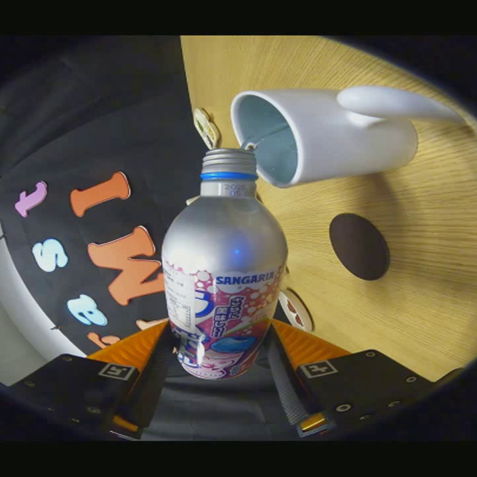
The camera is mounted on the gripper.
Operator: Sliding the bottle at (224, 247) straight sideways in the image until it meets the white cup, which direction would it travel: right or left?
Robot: Right.
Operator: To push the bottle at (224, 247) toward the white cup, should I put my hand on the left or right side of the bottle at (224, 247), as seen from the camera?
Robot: Left.
